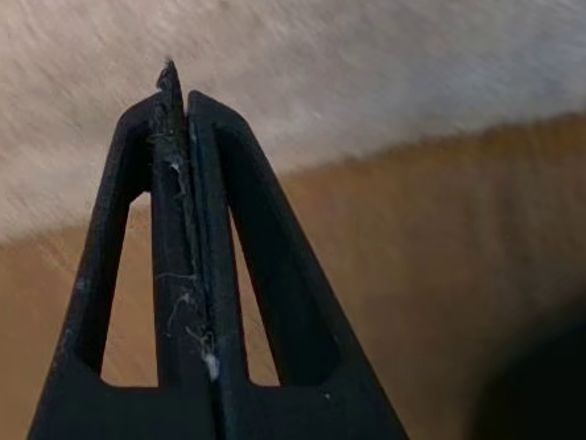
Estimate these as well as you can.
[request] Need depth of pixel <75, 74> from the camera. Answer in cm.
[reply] 42.8 centimetres
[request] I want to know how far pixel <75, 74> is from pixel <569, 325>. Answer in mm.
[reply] 346 millimetres
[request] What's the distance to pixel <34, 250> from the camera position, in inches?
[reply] 19.6 inches
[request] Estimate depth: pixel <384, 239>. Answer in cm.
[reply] 52.8 centimetres
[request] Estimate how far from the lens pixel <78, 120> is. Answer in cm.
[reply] 44.6 centimetres
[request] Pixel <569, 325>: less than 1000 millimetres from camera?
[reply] yes
